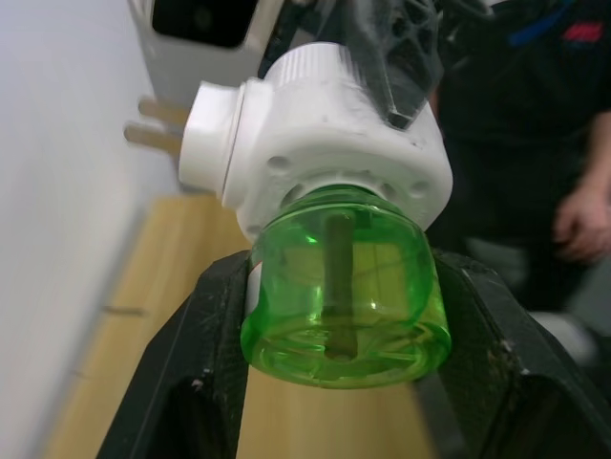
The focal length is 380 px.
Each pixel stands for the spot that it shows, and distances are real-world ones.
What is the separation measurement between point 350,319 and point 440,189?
0.150 feet

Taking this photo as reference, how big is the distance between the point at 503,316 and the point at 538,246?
100.2cm

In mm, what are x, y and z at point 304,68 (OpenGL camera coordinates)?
(0, 41, -96)

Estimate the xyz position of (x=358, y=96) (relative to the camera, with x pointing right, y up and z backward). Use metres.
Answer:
(0.013, 0.031, -0.090)

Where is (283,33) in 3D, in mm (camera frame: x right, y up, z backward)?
(-9, 78, -150)

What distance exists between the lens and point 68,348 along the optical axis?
1.135 feet

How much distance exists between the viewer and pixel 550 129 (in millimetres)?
855

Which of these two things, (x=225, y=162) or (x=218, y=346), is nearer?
(x=218, y=346)

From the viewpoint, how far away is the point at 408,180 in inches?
3.57

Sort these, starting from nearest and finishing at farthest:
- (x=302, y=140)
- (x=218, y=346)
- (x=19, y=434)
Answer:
(x=218, y=346) → (x=302, y=140) → (x=19, y=434)

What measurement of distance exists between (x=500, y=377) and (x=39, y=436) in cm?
36.7

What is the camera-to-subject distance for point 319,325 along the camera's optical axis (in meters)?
0.066

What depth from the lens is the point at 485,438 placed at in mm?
65

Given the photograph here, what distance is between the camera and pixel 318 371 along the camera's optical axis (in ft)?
0.263

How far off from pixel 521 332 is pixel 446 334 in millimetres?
13

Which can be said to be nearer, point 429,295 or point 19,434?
point 429,295

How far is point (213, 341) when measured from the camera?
62 mm

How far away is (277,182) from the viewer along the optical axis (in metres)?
0.091

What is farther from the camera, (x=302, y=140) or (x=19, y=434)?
(x=19, y=434)

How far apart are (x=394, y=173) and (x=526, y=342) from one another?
45mm

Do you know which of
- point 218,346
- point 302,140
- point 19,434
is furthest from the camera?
point 19,434

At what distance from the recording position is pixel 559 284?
2.737 ft
